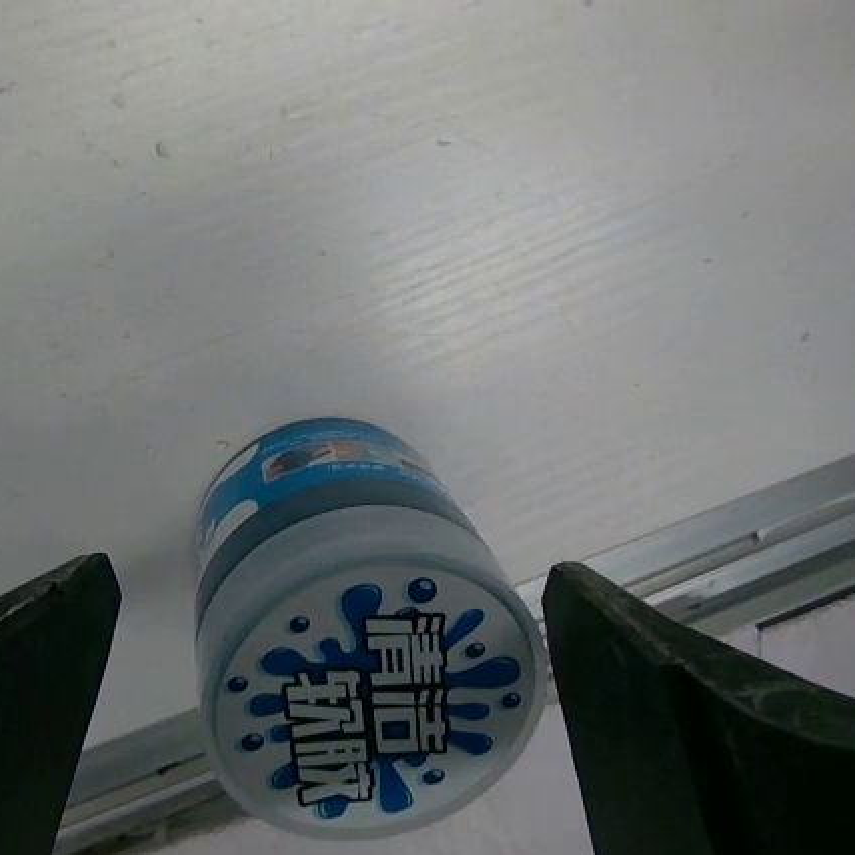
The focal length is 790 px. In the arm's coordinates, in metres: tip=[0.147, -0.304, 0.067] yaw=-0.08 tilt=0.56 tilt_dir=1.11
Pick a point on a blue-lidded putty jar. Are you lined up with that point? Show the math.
Blue-lidded putty jar: pixel (373, 661)
Spot straight below the gripper: (327, 576)
Error right in the image: about 0.005 m
Error up in the image: about -0.008 m
Image right, in the arm's axes = (cos(yaw), sin(yaw)) = (cos(-0.08), sin(-0.08)) = (0.997, -0.080)
Image up, in the arm's axes = (-sin(yaw), cos(yaw)) = (0.080, 0.997)
Move = error right * image right + error up * image up = 0.005 * (0.997, -0.080) + (-0.008) * (0.080, 0.997) = (0.004, -0.008) m
Target = tip + move = (0.147, -0.304) + (0.004, -0.008) = (0.151, -0.312) m
Distance to move = sqrt(0.004^2 + (-0.008)^2) = 0.009 m
Lined up (within 0.02 m)? 0.009 < 0.02, so yes
